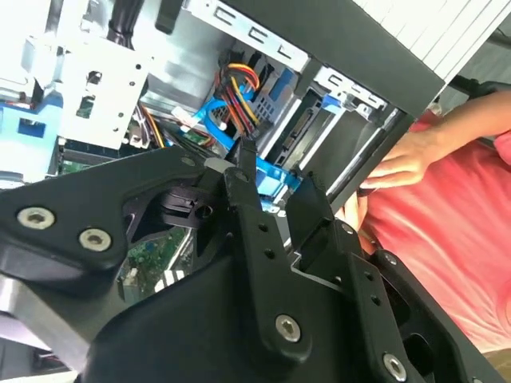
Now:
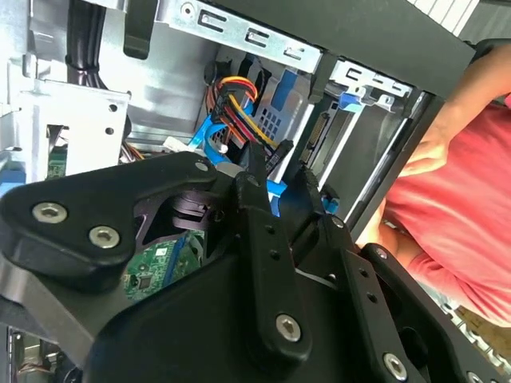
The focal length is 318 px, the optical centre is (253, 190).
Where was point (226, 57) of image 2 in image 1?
[240, 48]
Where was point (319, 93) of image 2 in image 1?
[304, 90]
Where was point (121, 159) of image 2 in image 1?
[134, 116]
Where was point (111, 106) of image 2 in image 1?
[137, 65]
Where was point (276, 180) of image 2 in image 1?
[261, 156]
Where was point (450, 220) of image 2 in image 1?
[423, 242]
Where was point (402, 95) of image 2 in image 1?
[376, 107]
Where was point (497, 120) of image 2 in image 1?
[483, 160]
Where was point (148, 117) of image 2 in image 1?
[163, 88]
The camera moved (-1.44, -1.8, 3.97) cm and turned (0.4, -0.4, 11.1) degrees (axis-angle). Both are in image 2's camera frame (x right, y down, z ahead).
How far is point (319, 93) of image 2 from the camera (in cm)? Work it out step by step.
In image 1: (304, 90)
Lens distortion: small
Corrected for the turn = (304, 90) rotated by (-0.4, 0.4, -11.1) degrees = (286, 84)
Parallax in x = 286 - 319 = -33 px
Pixels from centre = 286 - 253 = 33 px
Depth = (focal length · move right - pixels from centre · move ahead) / parallax = (318 · (-1.44) - 33 · 3.97) / (-33) = (-457.92 - 131.01) / (-33) = -588.93 / (-33) = 17.8 cm
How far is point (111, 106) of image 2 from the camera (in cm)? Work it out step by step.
In image 1: (137, 65)
Lens distortion: small
Corrected for the turn = (137, 65) rotated by (-0.4, 0.4, -11.1) degrees = (118, 92)
Parallax in y = 92 - 106 = -14 px
Pixels from centre = 92 - 190 = -98 px
Depth = (focal length · move down - pixels from centre · move ahead) / parallax = (318 · (-1.8) - (-98) · 3.97) / (-14) = (-572.4 - (-389.06)) / (-14) = -183.34 / (-14) = 13.1 cm
